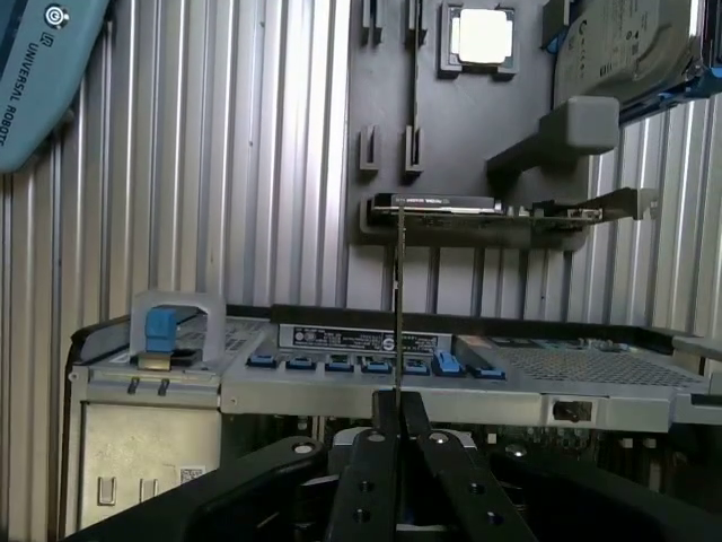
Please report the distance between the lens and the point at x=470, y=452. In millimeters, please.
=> Around 103 millimeters.
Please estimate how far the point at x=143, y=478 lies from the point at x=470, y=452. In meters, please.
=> About 0.184 meters apart.
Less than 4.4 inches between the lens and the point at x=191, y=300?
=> Nope.
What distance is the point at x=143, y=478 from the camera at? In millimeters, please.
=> The camera is 217 millimeters from the point at x=143, y=478.
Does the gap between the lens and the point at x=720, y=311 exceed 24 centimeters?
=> Yep.
